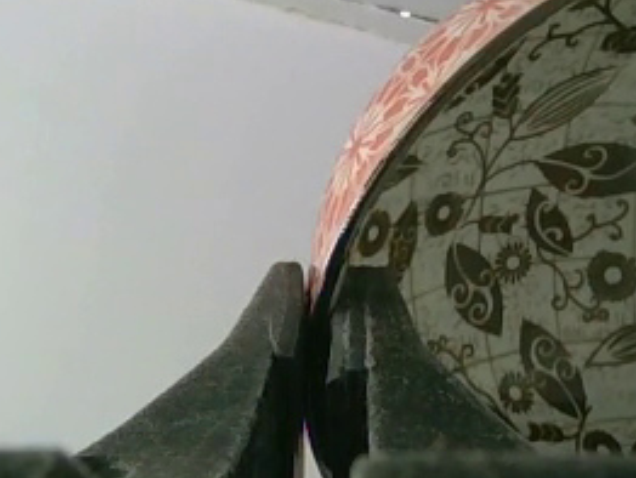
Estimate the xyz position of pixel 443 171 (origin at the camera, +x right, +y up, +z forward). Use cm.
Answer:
(2.2, 1.2, 16.7)

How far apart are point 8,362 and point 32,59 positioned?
217mm

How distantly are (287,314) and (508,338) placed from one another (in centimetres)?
7.1

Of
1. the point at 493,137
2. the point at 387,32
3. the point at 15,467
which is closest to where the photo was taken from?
the point at 15,467

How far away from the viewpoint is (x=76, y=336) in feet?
2.02

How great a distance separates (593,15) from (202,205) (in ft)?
1.60

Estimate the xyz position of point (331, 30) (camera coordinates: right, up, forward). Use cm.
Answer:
(1.0, 14.4, 65.2)

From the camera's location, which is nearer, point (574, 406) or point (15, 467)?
point (15, 467)

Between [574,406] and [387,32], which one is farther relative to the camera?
[387,32]

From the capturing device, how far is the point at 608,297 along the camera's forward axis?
0.18m

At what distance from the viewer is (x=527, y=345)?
18.1 centimetres

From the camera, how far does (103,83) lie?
670mm

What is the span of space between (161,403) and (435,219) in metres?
0.09

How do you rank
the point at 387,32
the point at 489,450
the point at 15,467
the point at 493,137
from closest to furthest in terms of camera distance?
the point at 15,467, the point at 489,450, the point at 493,137, the point at 387,32

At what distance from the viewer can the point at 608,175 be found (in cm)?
17.4

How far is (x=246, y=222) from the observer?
61.9 cm

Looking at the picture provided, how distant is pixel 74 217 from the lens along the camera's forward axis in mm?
641

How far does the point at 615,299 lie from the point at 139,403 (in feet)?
1.48

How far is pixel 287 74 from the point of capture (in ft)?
2.13

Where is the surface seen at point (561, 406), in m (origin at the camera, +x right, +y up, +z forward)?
(0.046, -0.031, 0.181)

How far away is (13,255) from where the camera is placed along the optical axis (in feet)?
2.10

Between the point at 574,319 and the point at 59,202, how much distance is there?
516 mm

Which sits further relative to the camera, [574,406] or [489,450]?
[574,406]
